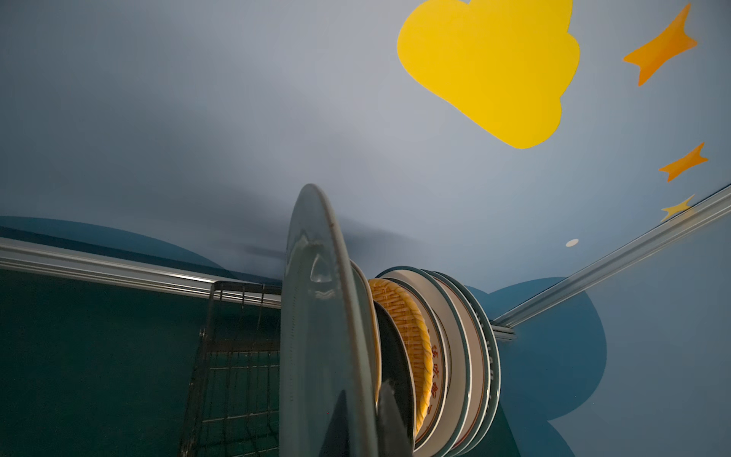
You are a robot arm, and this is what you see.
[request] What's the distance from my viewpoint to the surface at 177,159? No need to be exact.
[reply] about 32 cm
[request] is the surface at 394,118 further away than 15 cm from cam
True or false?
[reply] true
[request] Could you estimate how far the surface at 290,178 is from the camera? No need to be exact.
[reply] about 36 cm
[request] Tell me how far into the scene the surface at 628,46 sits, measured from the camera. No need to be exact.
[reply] about 29 cm
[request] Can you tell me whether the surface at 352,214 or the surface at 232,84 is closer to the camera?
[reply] the surface at 232,84
